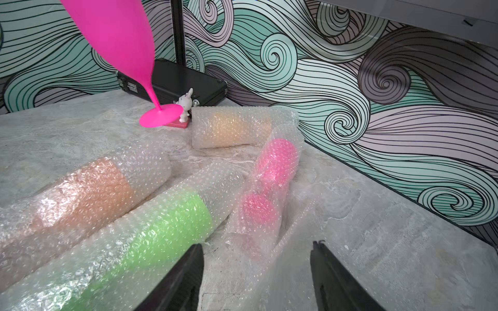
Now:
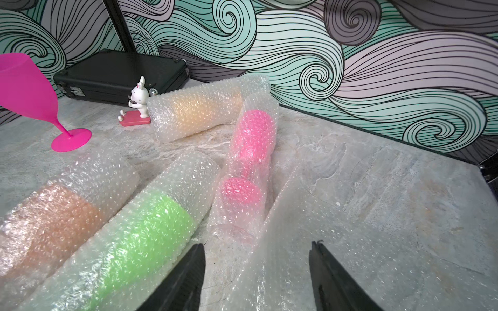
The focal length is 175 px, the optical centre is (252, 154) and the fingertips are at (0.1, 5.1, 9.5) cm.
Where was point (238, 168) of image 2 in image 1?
[261, 187]
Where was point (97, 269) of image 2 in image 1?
[130, 242]
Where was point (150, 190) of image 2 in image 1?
[184, 186]
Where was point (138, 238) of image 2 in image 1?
[168, 225]
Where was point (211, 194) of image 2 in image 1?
[233, 204]
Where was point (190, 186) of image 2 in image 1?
[218, 192]
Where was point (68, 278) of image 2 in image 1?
[106, 243]
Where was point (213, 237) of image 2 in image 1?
[224, 246]
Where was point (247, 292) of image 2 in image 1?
[249, 308]
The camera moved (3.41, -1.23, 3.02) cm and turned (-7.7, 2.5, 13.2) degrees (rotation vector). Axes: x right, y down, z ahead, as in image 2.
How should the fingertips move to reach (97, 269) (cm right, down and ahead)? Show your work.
Match in image 1: (130, 242)
Lens distortion: small
With the camera's turn undone = (130, 242) rotated by (7.7, -2.5, -13.2) degrees = (147, 241)
Disparity in x = 147 - 97 = 50 px
Pixels from centre = 147 - 252 = -105 px
Depth = (focal length * move right - pixels from centre * move ahead) / disparity = (175 * 3.41 - (-105) * 3.02) / 50 = (596.75 - (-317.1)) / 50 = 913.85 / 50 = 18.3 cm
Right of the camera: about -16.4 cm
Down from the camera: about 11.3 cm
From the fingertips = (right, down, depth) - fingertips = (-16.4, 11.3, 18.3) - (0.1, 5.1, 9.5) = (-16.5, 6.2, 8.8) cm
If I closed now, would that point be between the fingertips? no
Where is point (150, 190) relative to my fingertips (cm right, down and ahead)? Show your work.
Match in image 1: (184, 186)
Lens distortion: small
With the camera's turn undone = (184, 186) rotated by (7.7, -2.5, -13.2) degrees = (183, 178)
Disparity in x = 183 - 150 = 33 px
Pixels from centre = 183 - 252 = -69 px
Depth = (focal length * move right - pixels from centre * move ahead) / disparity = (175 * 3.41 - (-69) * 3.02) / 33 = (596.75 - (-208.38)) / 33 = 805.13 / 33 = 24.4 cm
Right of the camera: about -14.3 cm
Down from the camera: about 4.8 cm
From the fingertips = (right, down, depth) - fingertips = (-14.3, 4.8, 24.4) - (0.1, 5.1, 9.5) = (-14.4, -0.3, 14.9) cm
If I closed now, would that point be between the fingertips? no
